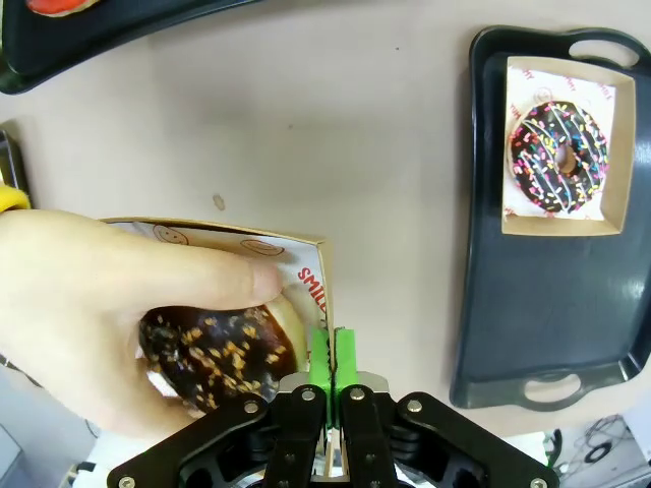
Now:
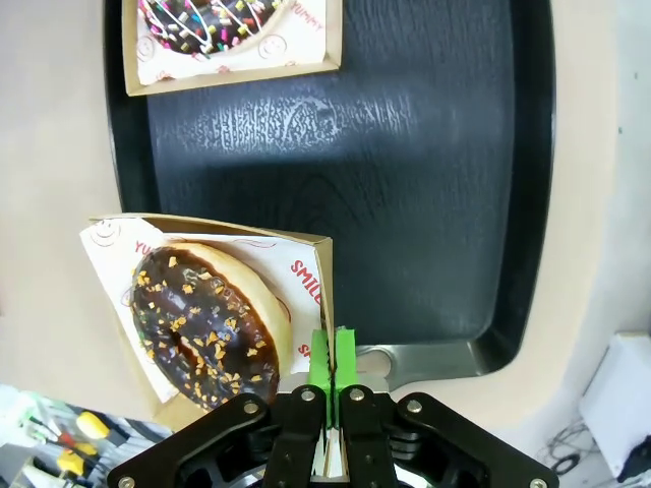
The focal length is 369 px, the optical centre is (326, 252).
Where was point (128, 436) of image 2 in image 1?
hidden
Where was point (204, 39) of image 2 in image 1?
[565, 207]
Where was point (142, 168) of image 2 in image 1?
[472, 272]
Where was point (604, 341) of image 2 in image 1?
hidden
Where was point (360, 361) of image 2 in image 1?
[564, 381]
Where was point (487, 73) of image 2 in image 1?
out of view
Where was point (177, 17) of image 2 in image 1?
[554, 189]
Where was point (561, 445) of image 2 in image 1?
[597, 434]
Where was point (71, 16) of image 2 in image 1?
[399, 124]
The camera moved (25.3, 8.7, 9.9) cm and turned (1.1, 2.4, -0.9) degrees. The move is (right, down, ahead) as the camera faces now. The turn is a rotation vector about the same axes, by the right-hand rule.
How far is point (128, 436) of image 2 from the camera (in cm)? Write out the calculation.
Same point in image 1: hidden, so can't triangulate
Depth by eye ≈ 60.4 cm
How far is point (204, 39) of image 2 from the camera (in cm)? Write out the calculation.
Same point in image 1: (565, 207)
Lens distortion: too large to triangulate
Depth by eye ≈ 16.9 cm
